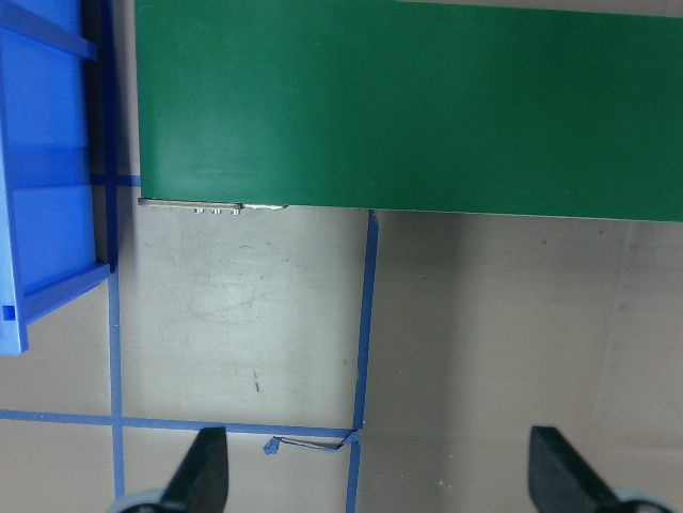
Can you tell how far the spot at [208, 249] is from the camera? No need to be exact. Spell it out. Forty-six centimetres
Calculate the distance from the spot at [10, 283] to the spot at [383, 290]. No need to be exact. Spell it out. Twenty-nine centimetres
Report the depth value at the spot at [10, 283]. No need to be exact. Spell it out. Thirty-two centimetres
